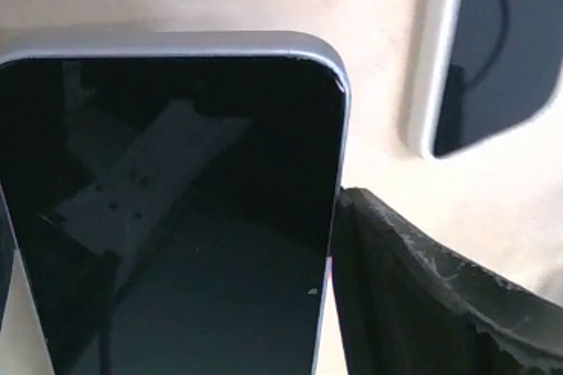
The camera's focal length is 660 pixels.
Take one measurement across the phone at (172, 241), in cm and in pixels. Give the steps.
True span ≈ 6.6 cm
Endpoints: (17, 244), (328, 240)
Span in pixels = sqrt((328 - 17)^2 + (244 - 240)^2) = 311 px
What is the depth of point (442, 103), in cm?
22.1
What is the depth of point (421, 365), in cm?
9.4
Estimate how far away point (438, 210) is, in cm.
27.7
